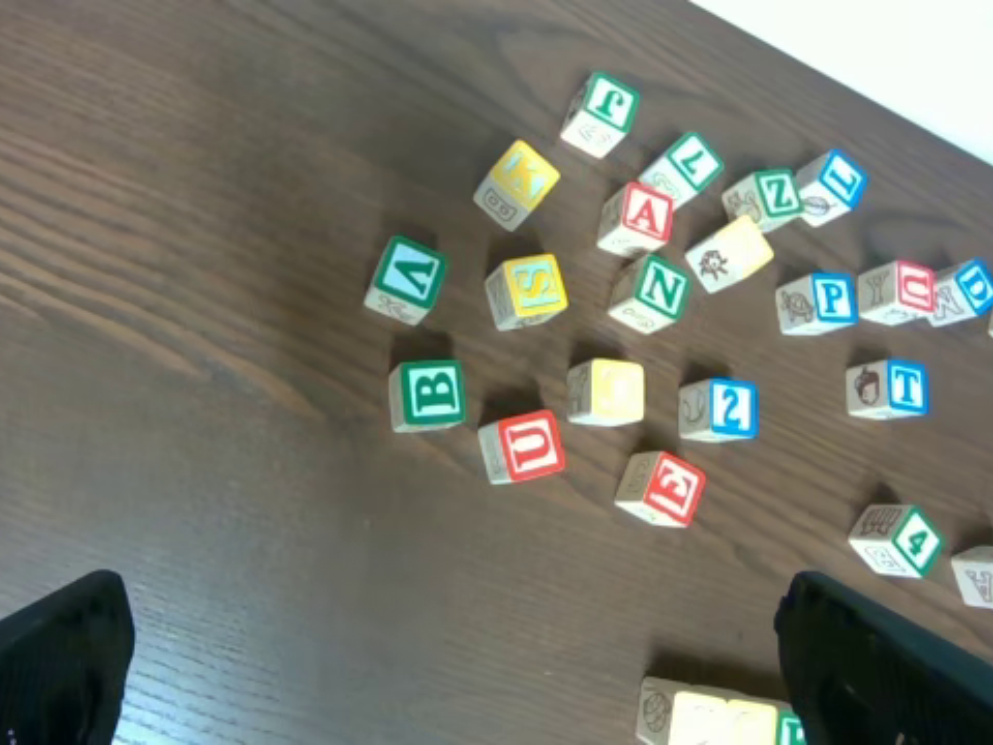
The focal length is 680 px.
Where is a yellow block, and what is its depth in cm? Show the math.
Location: (524, 174)
Opposite edges: (502, 156), (545, 192)
Span in pixels = sqrt((545 - 502)**2 + (192 - 156)**2) = 56 px
Actual span ~ 2.9 cm
Distance = focal length * actual span / span in pixels = 680 * 2.9 / 56 = 35.2 cm
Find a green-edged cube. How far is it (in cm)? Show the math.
Location: (429, 396)
Opposite edges: (389, 396), (464, 396)
Span in pixels = 464 - 389 = 75 px
Actual span ~ 3.5 cm
Distance = focal length * actual span / span in pixels = 680 * 3.5 / 75 = 31.7 cm
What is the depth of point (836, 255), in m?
0.444
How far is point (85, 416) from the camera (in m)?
0.304
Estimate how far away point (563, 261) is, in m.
0.387
